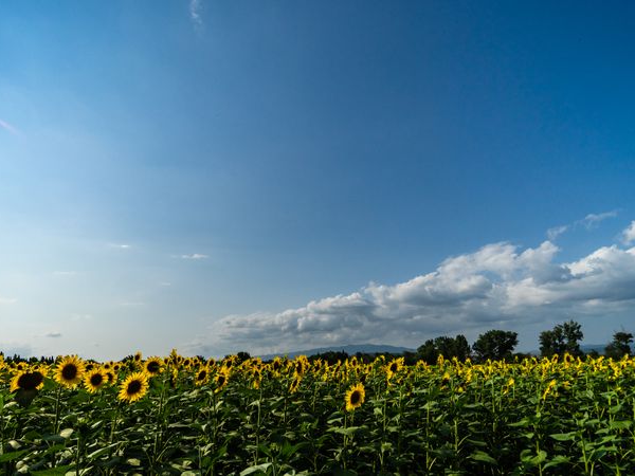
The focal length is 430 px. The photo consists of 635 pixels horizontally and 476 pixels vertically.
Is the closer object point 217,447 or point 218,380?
point 217,447

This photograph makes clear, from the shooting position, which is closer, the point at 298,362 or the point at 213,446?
the point at 213,446

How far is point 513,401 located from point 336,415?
15.9 feet

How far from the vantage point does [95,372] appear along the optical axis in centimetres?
674

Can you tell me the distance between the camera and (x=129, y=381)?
6.62 meters

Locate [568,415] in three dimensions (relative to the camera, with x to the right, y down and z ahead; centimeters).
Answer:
(529, 379, 952)

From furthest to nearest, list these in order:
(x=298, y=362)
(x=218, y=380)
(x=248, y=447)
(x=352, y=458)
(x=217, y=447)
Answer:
1. (x=298, y=362)
2. (x=218, y=380)
3. (x=352, y=458)
4. (x=217, y=447)
5. (x=248, y=447)

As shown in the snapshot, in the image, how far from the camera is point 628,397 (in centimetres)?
815

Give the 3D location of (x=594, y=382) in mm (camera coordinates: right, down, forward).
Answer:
(6220, 3306, 10203)

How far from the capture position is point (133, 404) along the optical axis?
6519 millimetres

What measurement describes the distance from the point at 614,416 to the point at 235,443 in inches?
243

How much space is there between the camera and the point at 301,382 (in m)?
9.69

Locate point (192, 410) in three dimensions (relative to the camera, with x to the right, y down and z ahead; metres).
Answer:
(-2.16, 2.98, 7.28)

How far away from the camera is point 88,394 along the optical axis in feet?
20.4

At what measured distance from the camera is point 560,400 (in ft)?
31.4

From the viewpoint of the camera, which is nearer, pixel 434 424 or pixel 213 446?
pixel 213 446

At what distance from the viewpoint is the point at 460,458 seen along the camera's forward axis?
6.79 meters

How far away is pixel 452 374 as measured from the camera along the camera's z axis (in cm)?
1025

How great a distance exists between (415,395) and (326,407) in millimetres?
1976

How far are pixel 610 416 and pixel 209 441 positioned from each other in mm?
6562

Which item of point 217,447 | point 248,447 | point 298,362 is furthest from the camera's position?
point 298,362

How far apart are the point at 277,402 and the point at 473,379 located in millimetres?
6219

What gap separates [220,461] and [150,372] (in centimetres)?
402
